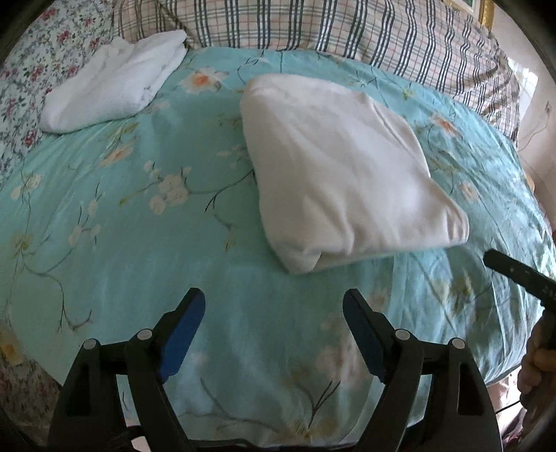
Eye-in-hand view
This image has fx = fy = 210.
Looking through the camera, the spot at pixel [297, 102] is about 9 inches away.
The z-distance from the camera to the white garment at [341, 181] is 6 inches.
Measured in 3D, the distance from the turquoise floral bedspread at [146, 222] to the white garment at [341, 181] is 7 inches.
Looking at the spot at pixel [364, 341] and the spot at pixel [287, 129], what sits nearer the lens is the spot at pixel [364, 341].
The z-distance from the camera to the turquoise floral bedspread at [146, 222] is 7 inches.
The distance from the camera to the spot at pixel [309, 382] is 5 inches.
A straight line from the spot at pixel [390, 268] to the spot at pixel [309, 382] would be 5 inches long.
